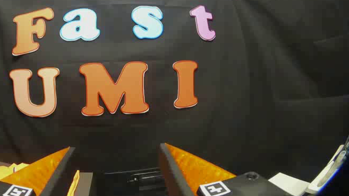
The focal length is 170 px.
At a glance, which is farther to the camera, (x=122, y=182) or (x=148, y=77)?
(x=148, y=77)

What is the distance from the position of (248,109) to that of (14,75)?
1.643 meters

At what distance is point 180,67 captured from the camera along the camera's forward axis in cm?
104.6

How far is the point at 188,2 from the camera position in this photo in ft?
3.521

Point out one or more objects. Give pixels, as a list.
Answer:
- yellow cloth [5, 171]
- white sheet [290, 184]

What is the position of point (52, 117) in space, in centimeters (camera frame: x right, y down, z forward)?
(-66.7, 14.6, 79.6)

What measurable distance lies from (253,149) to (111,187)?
1.134m

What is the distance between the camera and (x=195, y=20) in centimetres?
108.6

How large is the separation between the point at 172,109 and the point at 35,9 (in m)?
1.169

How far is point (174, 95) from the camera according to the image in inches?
41.00

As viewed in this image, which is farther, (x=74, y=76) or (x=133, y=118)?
(x=133, y=118)

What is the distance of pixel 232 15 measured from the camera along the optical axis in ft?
3.968

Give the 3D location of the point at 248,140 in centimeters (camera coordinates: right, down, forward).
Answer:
(62.7, 39.8, 129.3)

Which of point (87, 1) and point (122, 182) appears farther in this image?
point (87, 1)

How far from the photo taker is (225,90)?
1.186 meters

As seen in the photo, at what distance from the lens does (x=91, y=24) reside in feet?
2.775

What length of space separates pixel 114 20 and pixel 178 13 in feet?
1.418

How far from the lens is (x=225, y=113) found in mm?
1202
